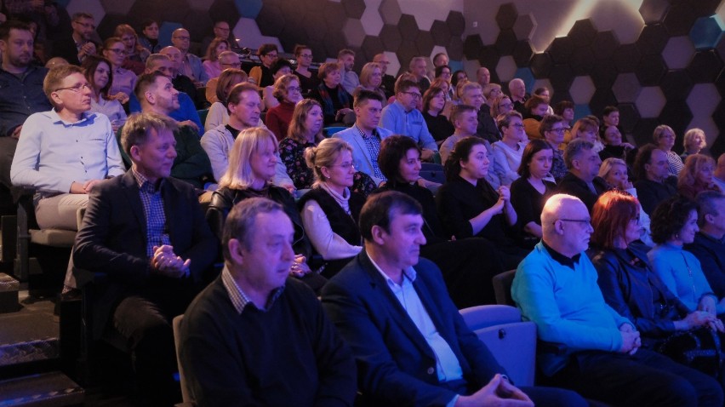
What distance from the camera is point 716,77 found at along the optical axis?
29.4 ft

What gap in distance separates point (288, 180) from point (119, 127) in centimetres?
105

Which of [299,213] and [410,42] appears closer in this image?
[299,213]

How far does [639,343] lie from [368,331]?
1287 mm

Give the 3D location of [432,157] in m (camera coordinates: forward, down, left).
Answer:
(5.99, -0.38, -0.58)

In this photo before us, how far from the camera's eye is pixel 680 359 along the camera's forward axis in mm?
3090

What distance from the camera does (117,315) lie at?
2.66m

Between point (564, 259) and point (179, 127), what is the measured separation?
92.5 inches

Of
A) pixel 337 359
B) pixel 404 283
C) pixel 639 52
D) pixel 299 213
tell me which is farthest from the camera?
pixel 639 52

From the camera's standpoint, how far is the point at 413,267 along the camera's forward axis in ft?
8.12

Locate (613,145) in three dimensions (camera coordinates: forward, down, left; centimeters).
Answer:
(765, -62, -266)

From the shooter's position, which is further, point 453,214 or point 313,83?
point 313,83

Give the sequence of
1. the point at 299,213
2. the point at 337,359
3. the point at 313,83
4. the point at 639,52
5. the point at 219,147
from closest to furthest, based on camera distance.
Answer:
1. the point at 337,359
2. the point at 299,213
3. the point at 219,147
4. the point at 313,83
5. the point at 639,52

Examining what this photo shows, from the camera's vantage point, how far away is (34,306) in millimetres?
3418

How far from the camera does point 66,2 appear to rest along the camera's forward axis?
745cm

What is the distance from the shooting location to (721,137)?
8945 millimetres

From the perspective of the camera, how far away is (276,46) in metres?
7.81

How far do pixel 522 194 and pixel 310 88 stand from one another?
3.54 meters

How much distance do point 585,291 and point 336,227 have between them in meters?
1.23

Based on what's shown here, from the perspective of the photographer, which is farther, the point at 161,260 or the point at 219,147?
the point at 219,147

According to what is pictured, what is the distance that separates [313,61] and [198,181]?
5.42 metres

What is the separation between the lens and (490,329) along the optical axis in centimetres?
253

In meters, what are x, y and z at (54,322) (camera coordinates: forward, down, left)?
(3.07, 0.50, 1.31)
